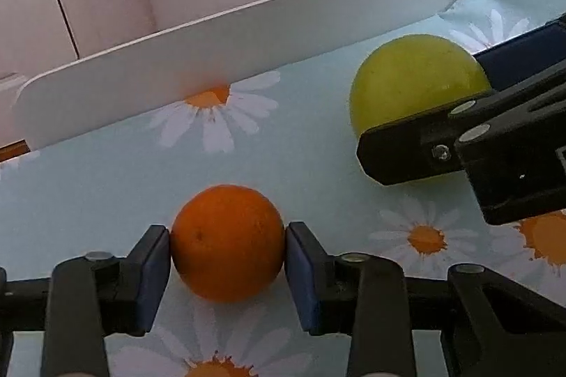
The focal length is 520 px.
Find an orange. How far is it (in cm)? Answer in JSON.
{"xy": [229, 241], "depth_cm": 13.8}
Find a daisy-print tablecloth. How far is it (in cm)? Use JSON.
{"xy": [69, 180], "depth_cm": 20.9}
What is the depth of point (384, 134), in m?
0.154
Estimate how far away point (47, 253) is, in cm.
18.6
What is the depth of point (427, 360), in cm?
13.9
